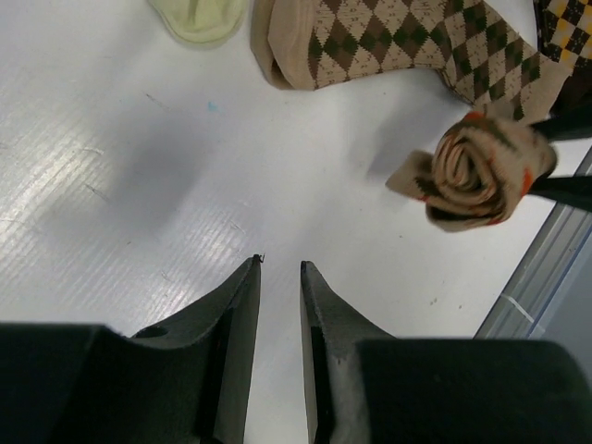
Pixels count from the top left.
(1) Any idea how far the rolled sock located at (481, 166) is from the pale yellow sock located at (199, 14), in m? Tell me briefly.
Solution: 0.177 meters or so.
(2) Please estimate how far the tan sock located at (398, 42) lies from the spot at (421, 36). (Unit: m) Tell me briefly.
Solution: Approximately 0.020 meters.
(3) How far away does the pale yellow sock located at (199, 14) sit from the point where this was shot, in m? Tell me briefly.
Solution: I'd say 0.203 meters.
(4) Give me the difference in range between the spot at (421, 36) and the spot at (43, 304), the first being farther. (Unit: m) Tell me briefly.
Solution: Around 0.063 meters deeper.
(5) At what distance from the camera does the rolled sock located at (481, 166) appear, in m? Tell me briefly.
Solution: Roughly 0.189 meters from the viewpoint.
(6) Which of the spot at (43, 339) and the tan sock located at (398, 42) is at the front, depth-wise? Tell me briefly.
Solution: Looks like the spot at (43, 339).
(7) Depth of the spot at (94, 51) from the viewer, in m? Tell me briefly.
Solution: It's roughly 0.197 meters from the lens.
